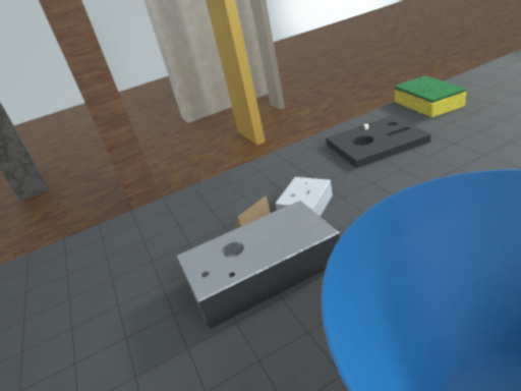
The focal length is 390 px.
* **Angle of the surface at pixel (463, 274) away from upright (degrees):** 33
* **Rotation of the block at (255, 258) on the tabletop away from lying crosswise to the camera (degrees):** 26
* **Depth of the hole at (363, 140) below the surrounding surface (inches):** 0.5
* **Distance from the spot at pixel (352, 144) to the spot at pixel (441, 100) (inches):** 7.1
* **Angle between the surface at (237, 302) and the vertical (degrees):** 0
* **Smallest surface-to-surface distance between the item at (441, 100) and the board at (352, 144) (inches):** 2.2
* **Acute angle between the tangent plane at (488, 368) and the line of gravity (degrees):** 90
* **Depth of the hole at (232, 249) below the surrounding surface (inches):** 0.6
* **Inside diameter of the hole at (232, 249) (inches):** 1.0
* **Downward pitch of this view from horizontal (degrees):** 32
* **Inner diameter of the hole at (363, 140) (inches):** 1.3
